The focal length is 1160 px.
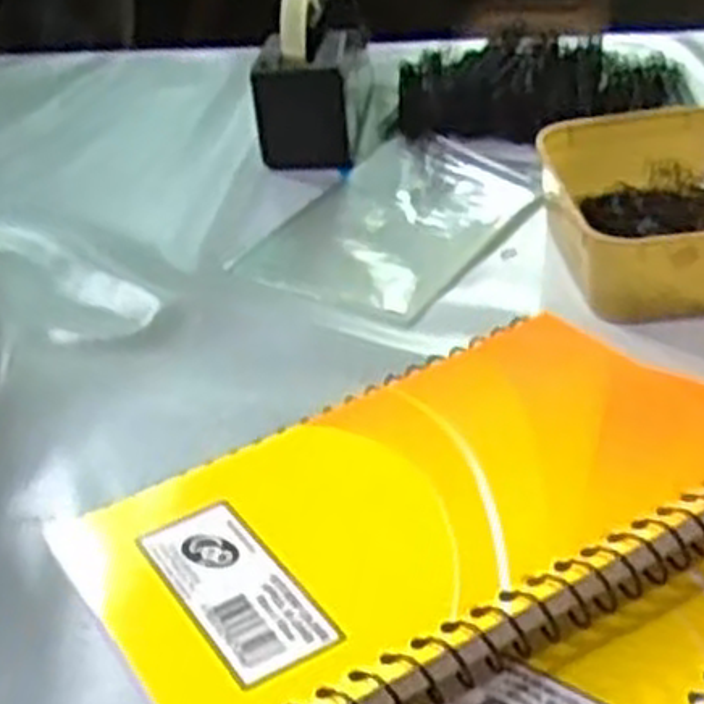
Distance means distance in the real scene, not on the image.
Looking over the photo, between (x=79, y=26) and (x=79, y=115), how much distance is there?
0.515 m

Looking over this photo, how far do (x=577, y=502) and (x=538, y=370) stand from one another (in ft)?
0.158

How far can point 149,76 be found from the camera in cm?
128.9

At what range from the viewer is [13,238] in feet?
3.100

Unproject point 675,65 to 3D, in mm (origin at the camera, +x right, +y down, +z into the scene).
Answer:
(307, -271, 1104)

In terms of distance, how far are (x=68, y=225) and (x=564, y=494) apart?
803 mm

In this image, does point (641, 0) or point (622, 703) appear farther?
point (641, 0)

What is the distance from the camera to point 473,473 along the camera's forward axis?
0.236m

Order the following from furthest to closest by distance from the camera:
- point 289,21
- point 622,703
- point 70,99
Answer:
point 70,99 > point 289,21 > point 622,703

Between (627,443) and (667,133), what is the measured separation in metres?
0.720

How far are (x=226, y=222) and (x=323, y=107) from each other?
135 mm

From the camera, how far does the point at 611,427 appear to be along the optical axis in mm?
245

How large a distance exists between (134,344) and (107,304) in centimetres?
5.7

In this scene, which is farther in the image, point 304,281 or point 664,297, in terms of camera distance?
point 304,281

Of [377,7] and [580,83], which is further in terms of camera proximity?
[377,7]

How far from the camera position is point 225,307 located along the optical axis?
2.794ft

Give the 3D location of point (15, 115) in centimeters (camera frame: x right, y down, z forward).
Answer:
(-33.7, -23.6, 120.1)

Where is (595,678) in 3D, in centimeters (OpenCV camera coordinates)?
(4.3, 5.8, 20.2)

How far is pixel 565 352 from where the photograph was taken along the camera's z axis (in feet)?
0.893

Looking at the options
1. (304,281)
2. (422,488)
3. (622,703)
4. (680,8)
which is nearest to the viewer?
(622,703)

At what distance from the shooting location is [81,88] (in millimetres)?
1267

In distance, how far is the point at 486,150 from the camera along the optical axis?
102.3 cm

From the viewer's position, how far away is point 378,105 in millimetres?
1141
